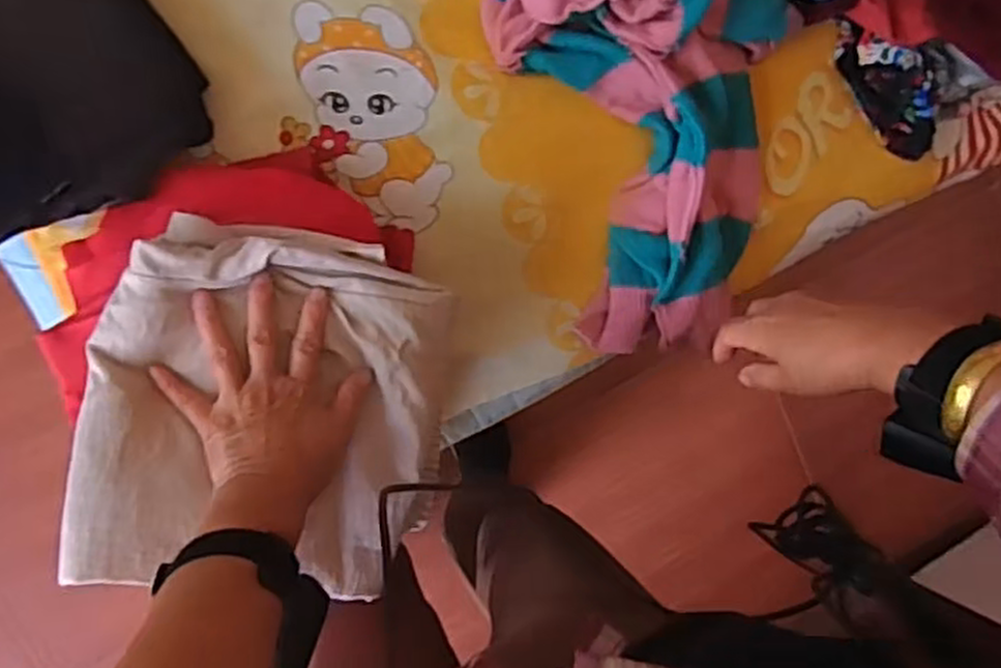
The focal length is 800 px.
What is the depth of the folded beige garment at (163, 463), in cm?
55.2
